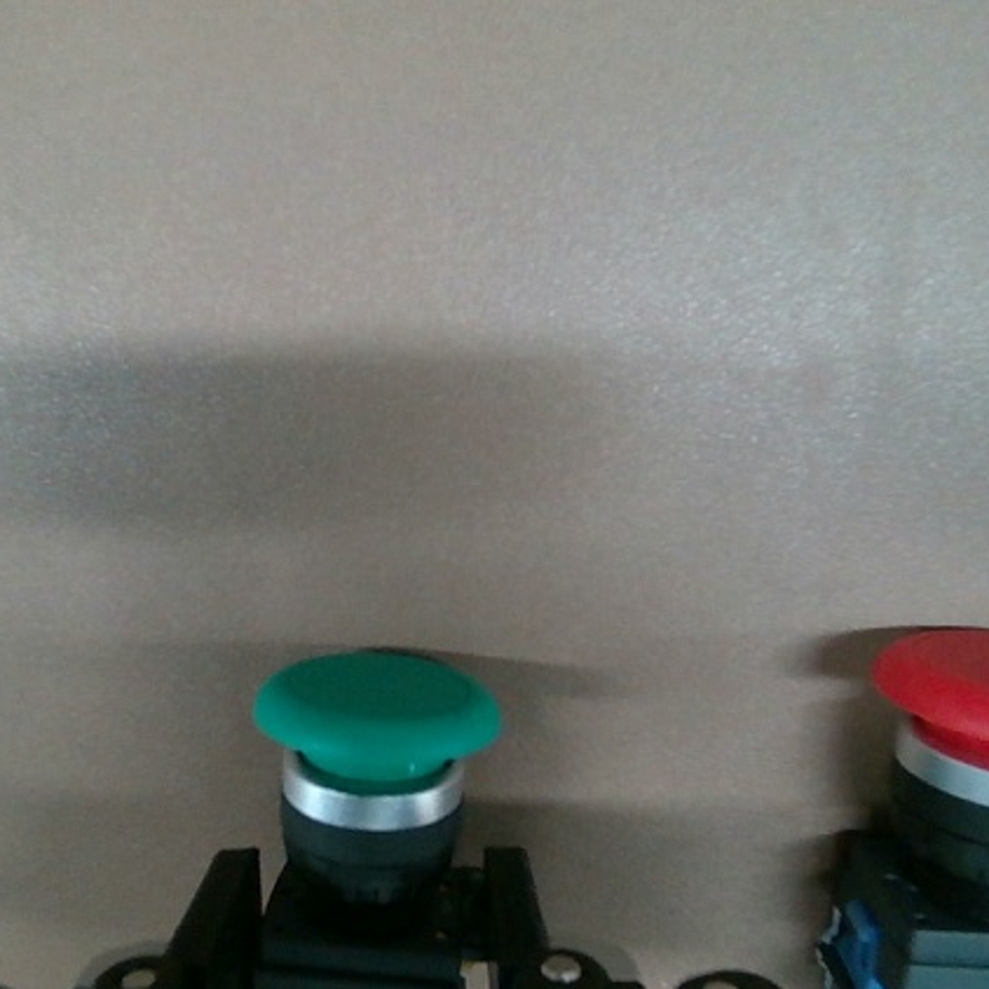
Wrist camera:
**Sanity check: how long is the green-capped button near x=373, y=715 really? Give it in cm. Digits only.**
3.8

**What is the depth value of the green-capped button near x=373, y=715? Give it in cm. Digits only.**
13.9

